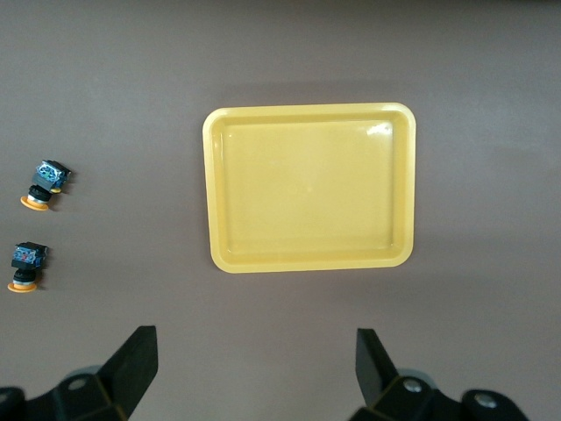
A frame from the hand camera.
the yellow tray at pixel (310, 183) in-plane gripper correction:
right: 61 millimetres, up: 59 millimetres
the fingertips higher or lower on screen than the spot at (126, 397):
higher
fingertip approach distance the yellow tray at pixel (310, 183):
413 millimetres
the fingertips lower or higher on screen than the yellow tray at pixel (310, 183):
lower
